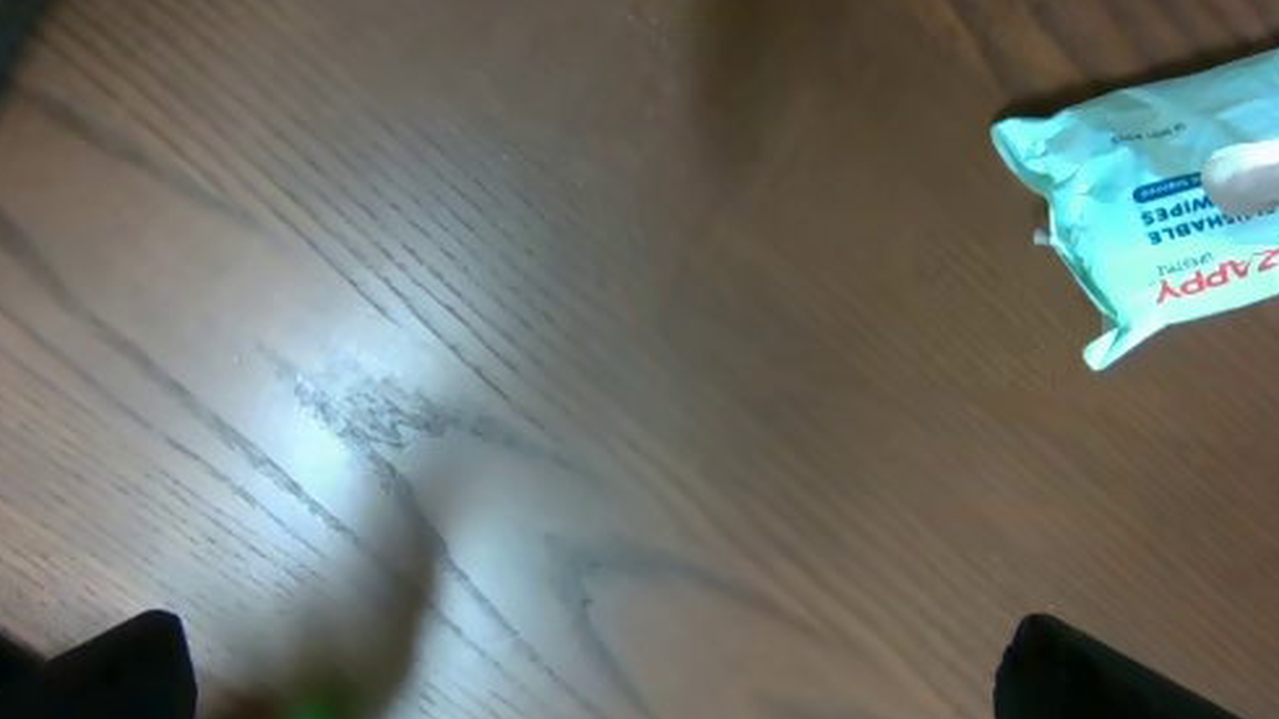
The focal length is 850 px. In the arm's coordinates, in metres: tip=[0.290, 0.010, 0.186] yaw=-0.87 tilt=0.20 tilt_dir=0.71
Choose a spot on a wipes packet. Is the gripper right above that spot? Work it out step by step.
Wipes packet: at (1225, 178)
Where the gripper would land: (590, 312)
Gap right in the picture ≈ 0.180 m
Gap up in the picture ≈ 0.049 m
Picture right, in the arm's axes = (cos(yaw), sin(yaw)) = (cos(-0.87), sin(-0.87)) = (0.645, -0.764)
Picture up, in the arm's axes = (-sin(yaw), cos(yaw)) = (0.764, 0.645)
Move = gap right × picture right + gap up × picture up = 0.180 × (0.645, -0.764) + 0.049 × (0.764, 0.645) = (0.154, -0.106) m
Goal = tip + move = (0.290, 0.010) + (0.154, -0.106) = (0.444, -0.096) m
Distance to move = √(0.154² + (-0.106)²) = 0.187 m
Lined up (within 0.02 m)? 0.187 ≥ 0.02, so no
